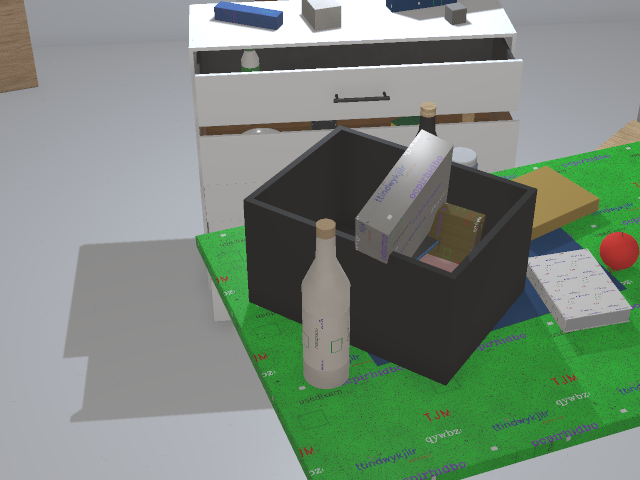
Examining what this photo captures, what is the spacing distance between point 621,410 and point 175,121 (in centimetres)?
279.7

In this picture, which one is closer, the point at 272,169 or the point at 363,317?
the point at 363,317

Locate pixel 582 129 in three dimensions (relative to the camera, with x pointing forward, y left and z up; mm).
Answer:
(4170, -997, 420)

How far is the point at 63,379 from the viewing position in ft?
10.05

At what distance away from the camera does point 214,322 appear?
10.692 ft

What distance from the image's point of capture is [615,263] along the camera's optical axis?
2.01 m

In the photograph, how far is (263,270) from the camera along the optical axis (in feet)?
6.26

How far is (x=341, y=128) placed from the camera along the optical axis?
2037 mm

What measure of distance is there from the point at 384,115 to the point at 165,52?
205.1 cm

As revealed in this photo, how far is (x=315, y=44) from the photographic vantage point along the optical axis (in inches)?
115.43

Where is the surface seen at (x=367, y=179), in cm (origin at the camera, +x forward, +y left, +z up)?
(206.0, -8.9, 11.4)

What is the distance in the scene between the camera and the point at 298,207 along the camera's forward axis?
1991 mm

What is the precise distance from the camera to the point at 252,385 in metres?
3.04

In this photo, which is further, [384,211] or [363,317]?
[363,317]

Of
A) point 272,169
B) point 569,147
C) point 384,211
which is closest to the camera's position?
point 384,211

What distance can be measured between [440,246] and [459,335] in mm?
181

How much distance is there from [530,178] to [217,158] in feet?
3.18
